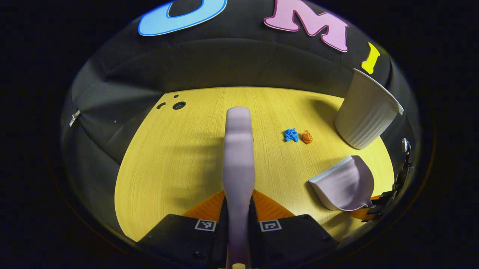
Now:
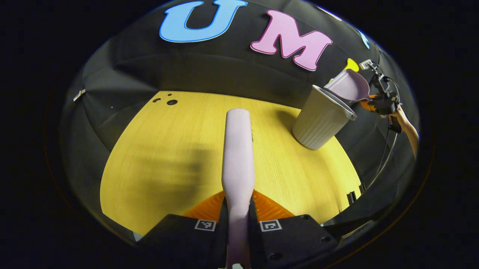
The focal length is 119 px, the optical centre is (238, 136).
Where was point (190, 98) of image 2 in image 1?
[201, 97]
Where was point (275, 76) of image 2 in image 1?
[303, 58]
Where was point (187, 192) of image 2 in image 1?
hidden
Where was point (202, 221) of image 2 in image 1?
on the gripper
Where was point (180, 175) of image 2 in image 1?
hidden
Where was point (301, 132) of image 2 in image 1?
[345, 128]
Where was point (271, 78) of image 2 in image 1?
[298, 61]
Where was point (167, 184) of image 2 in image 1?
hidden
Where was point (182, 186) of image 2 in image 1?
hidden
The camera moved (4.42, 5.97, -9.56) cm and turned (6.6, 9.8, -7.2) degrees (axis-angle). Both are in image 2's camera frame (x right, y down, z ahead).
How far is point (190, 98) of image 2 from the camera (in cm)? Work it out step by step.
In image 1: (201, 97)
Lens distortion: too large to triangulate
Depth: about 48.7 cm
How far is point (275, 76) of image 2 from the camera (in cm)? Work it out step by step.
In image 1: (303, 58)
Lens distortion: too large to triangulate
Depth: about 46.3 cm
